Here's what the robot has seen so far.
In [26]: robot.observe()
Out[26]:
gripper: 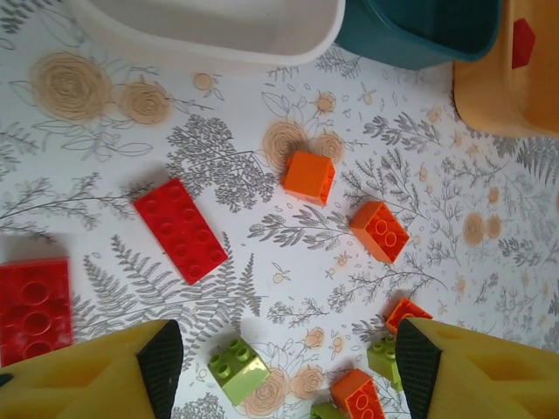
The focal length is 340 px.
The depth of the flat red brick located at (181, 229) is 21 cm.
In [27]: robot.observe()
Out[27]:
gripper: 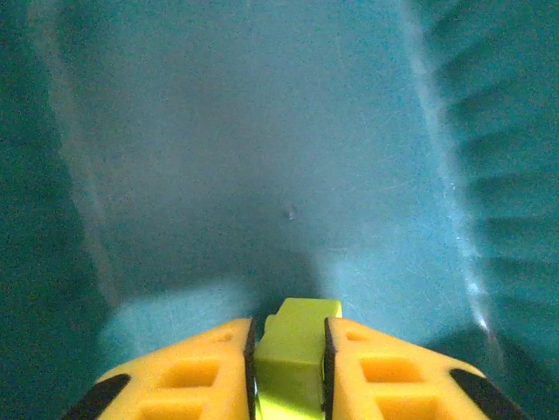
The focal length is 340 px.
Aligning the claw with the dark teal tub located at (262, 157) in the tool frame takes 1 cm left and 4 cm up.
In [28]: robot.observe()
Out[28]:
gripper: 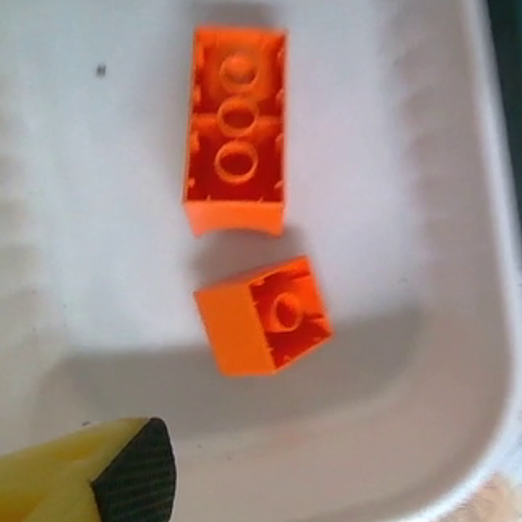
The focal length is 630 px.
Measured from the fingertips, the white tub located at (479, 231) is 11 cm away.
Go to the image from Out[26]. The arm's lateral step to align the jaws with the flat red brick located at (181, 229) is 7 cm left.
